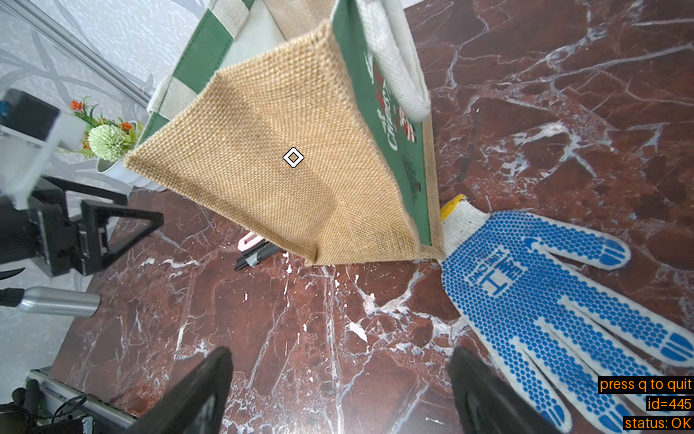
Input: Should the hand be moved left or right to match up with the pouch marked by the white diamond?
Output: left
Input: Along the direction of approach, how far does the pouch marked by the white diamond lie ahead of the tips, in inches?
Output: about 6 inches
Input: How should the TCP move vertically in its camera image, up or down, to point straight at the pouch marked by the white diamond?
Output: up
